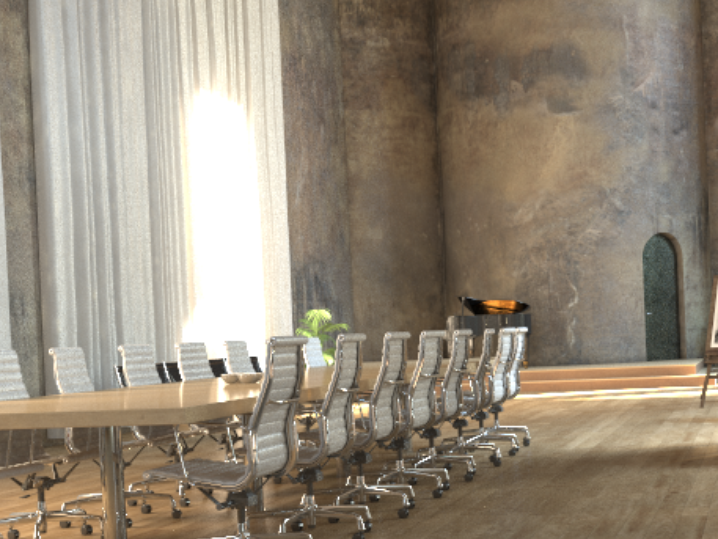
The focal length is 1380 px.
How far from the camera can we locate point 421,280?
86.8 ft

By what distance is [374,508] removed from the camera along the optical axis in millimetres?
7980

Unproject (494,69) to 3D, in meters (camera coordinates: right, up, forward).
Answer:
(2.44, 3.57, 25.24)

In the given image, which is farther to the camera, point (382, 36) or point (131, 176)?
point (382, 36)

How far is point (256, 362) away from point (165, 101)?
3529mm

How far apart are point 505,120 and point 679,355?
5.31 meters

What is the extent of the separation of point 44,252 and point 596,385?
1033cm

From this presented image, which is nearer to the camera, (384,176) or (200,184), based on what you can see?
(200,184)

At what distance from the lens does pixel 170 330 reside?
56.5ft

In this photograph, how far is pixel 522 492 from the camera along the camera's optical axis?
27.6 feet

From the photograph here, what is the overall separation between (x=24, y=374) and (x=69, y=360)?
6409 mm

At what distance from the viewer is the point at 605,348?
24370mm

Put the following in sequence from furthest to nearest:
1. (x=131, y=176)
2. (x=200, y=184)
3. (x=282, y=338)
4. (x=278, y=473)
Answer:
(x=200, y=184) > (x=131, y=176) > (x=278, y=473) > (x=282, y=338)

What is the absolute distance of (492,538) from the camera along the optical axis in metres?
6.60

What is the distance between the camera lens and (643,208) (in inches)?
969

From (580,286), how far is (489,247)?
1883 mm

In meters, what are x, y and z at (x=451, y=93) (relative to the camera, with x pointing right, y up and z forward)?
(1.74, 3.27, 26.19)

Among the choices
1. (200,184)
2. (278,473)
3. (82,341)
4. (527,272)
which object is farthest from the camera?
(527,272)

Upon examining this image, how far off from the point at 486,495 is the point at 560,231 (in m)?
16.6

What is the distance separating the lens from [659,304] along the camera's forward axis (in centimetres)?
2486

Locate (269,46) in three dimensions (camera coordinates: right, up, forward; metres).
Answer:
(-1.38, 3.41, 21.63)

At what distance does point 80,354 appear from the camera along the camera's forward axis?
26.9 feet

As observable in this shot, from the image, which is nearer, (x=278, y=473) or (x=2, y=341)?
(x=278, y=473)
